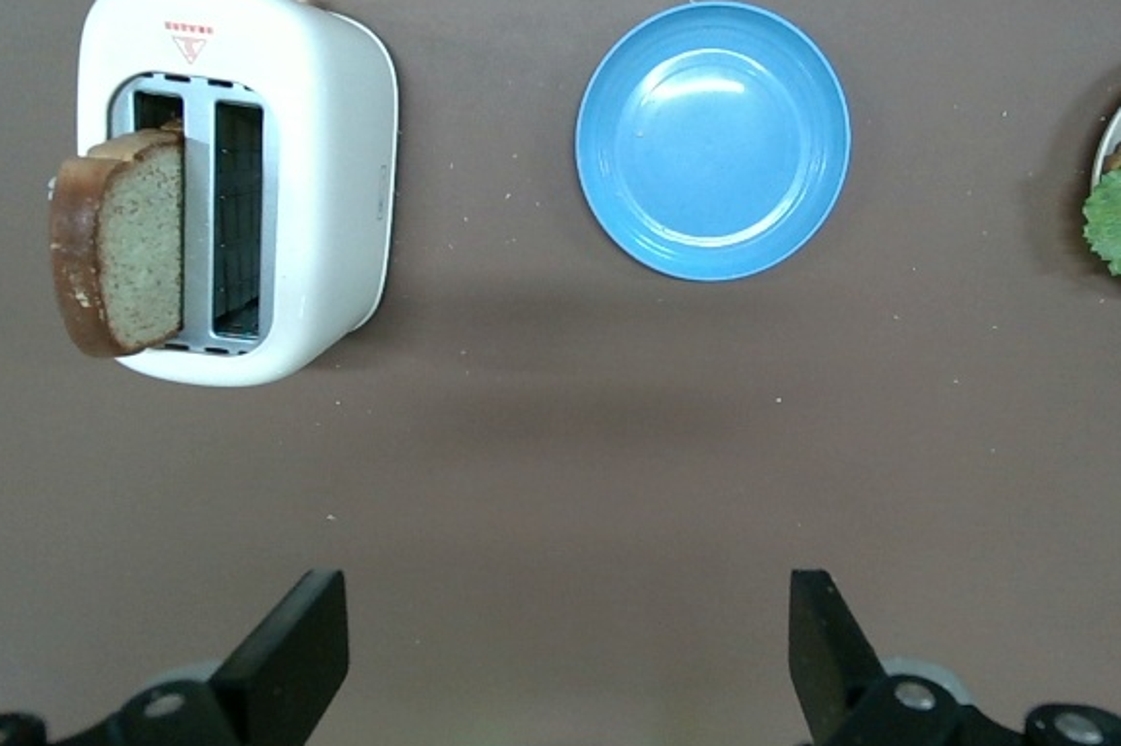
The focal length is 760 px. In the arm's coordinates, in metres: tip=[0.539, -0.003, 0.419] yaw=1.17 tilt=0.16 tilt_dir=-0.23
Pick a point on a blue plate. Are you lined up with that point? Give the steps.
Blue plate: at (713, 119)
Spot straight below the gripper: (589, 245)
Gap right in the picture ~ 0.094 m
Gap up in the picture ~ 0.093 m
Picture right, in the arm's axes = (cos(yaw), sin(yaw)) = (cos(1.17), sin(1.17)) = (0.390, 0.921)
Picture up, in the arm's axes = (-sin(yaw), cos(yaw)) = (-0.921, 0.390)
Move = gap right * picture right + gap up * picture up = 0.094 * (0.390, 0.921) + 0.093 * (-0.921, 0.390) = (-0.049, 0.123) m
Goal = tip + move = (0.539, -0.003) + (-0.049, 0.123) = (0.490, 0.120) m
Length of the move = sqrt((-0.049)**2 + 0.123**2) = 0.132 m
Lined up (within 0.02 m)? 0.132 >= 0.02, so no
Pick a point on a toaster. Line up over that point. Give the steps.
Toaster: at (276, 84)
Spot straight below the gripper: (589, 245)
Gap right in the picture ~ -0.158 m
Gap up in the picture ~ 0.117 m
Picture right, in the arm's axes = (cos(yaw), sin(yaw)) = (cos(1.17), sin(1.17)) = (0.390, 0.921)
Picture up, in the arm's axes = (-sin(yaw), cos(yaw)) = (-0.921, 0.390)
Move = gap right * picture right + gap up * picture up = -0.158 * (0.390, 0.921) + 0.117 * (-0.921, 0.390) = (-0.169, -0.100) m
Goal = tip + move = (0.539, -0.003) + (-0.169, -0.100) = (0.370, -0.103) m
Length of the move = sqrt((-0.169)**2 + (-0.100)**2) = 0.196 m
Already lined up (within 0.02 m)? 0.196 >= 0.02, so no
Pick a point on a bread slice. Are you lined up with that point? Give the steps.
Bread slice: at (117, 201)
Spot straight below the gripper: (589, 245)
Gap right in the picture ~ -0.215 m
Gap up in the picture ~ 0.064 m
Picture right, in the arm's axes = (cos(yaw), sin(yaw)) = (cos(1.17), sin(1.17)) = (0.390, 0.921)
Picture up, in the arm's axes = (-sin(yaw), cos(yaw)) = (-0.921, 0.390)
Move = gap right * picture right + gap up * picture up = -0.215 * (0.390, 0.921) + 0.064 * (-0.921, 0.390) = (-0.143, -0.173) m
Goal = tip + move = (0.539, -0.003) + (-0.143, -0.173) = (0.396, -0.176) m
Length of the move = sqrt((-0.143)**2 + (-0.173)**2) = 0.224 m
Lined up (within 0.02 m)? 0.224 >= 0.02, so no
